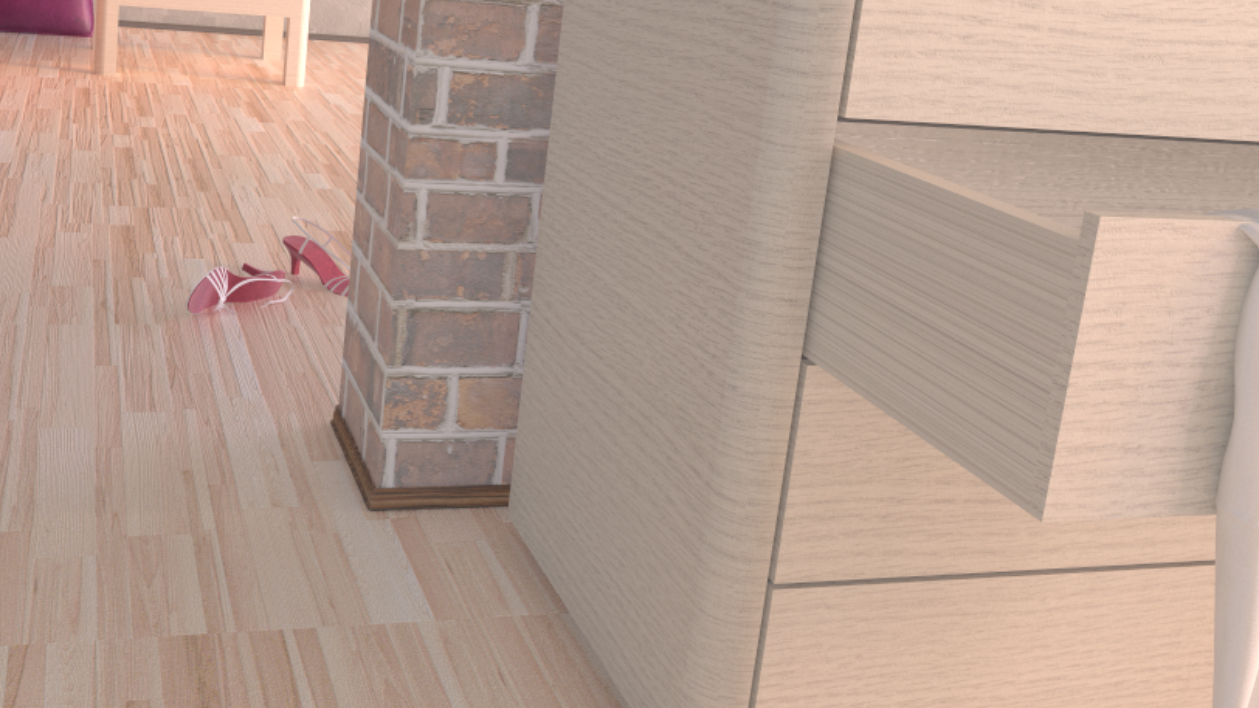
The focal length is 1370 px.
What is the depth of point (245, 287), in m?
1.739
